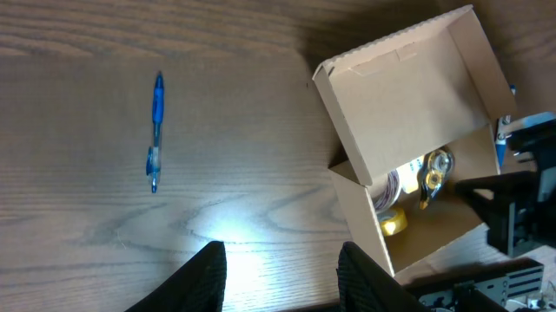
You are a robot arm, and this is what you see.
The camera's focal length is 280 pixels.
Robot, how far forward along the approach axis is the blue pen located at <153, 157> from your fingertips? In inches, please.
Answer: Around 9.4 in
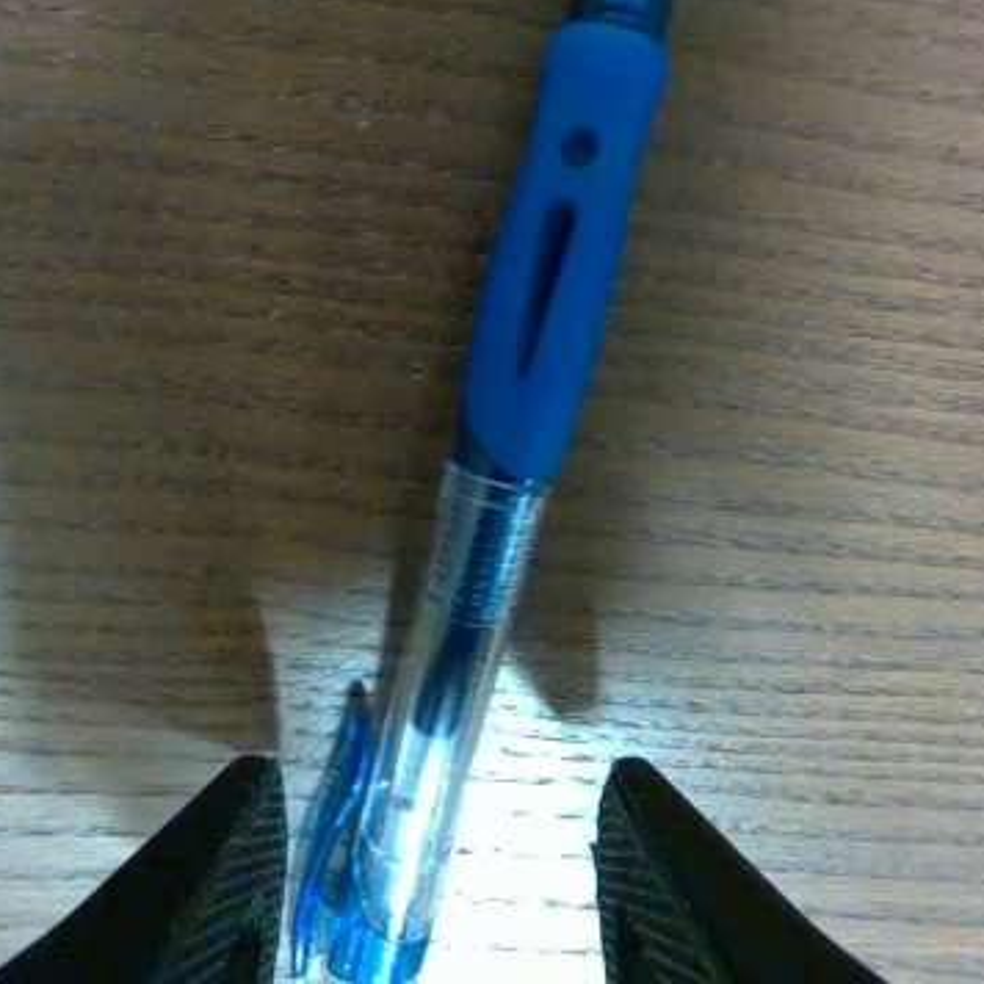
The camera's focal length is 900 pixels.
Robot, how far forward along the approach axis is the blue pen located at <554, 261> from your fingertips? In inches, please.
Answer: Around 0.4 in
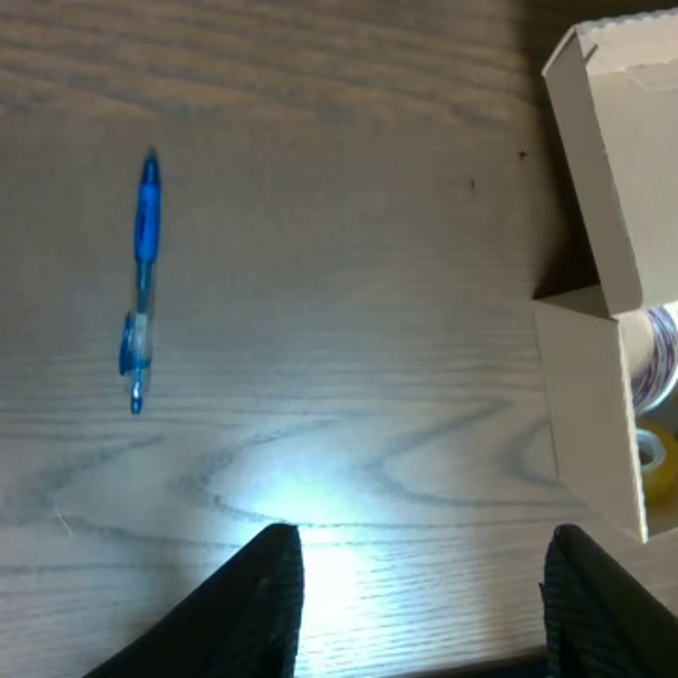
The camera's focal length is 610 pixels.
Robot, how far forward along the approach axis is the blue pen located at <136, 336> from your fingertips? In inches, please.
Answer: Around 9.4 in
